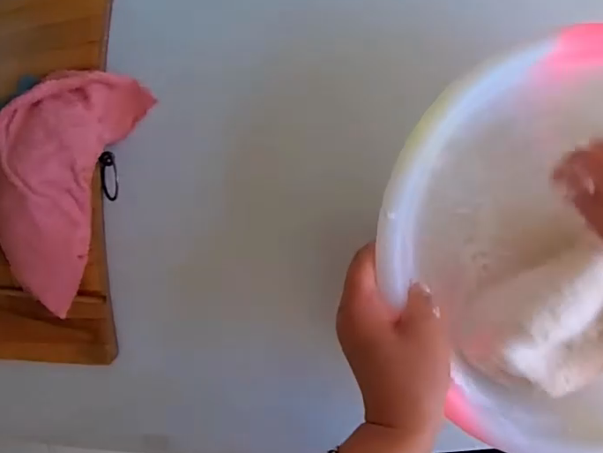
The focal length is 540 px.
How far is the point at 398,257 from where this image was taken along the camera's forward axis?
1.073 feet

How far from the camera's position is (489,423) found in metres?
0.338

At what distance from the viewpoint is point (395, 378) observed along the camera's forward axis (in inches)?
11.68

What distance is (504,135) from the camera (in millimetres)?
398

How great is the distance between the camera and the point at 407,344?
0.971ft

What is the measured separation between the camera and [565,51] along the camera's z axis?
0.326m

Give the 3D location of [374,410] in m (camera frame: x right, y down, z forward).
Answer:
(0.039, 0.107, 0.305)

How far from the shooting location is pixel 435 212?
0.420 metres

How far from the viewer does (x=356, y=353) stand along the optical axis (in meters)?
0.313

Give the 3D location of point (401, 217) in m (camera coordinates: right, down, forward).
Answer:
(0.061, -0.005, 0.323)

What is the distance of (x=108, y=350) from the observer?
446mm
